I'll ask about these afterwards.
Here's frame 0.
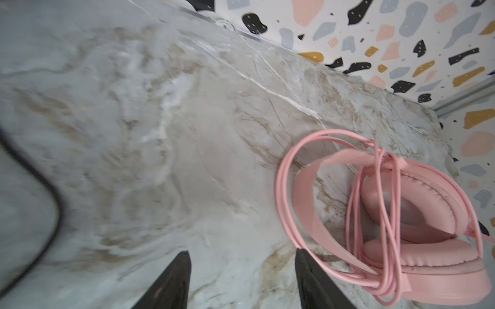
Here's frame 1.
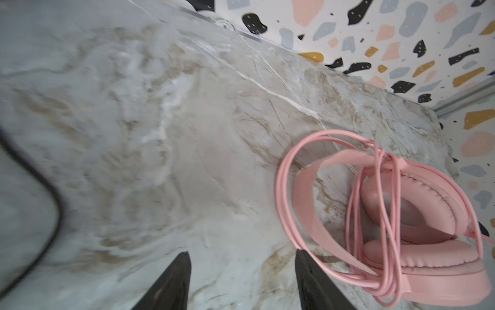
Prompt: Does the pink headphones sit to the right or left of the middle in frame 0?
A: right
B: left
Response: A

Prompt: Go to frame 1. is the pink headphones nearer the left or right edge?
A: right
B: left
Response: A

